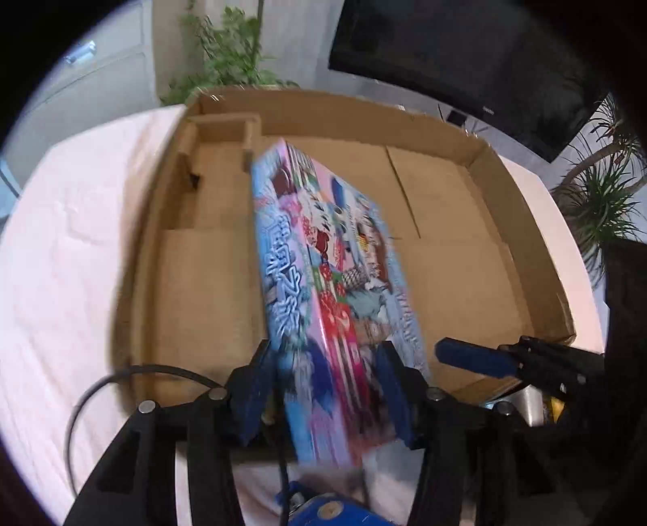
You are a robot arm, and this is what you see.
Find the distance between the spot at (320, 391) and the camera. Measure in cm. 9.7 centimetres.
Find the distance between the spot at (504, 249) and the camera. Measure in cm. 29.0 centimetres.
Find the distance between the spot at (226, 201) and the camera. Measure in cm. 19.0 centimetres.
Find the distance between the spot at (466, 382) and the camera. Measure in cm. 19.4 centimetres.
Find the distance between the spot at (230, 323) and the camera. Measure in cm. 13.8 centimetres.
Find the distance between the spot at (127, 312) and the camera. Measure in cm. 11.0 centimetres.
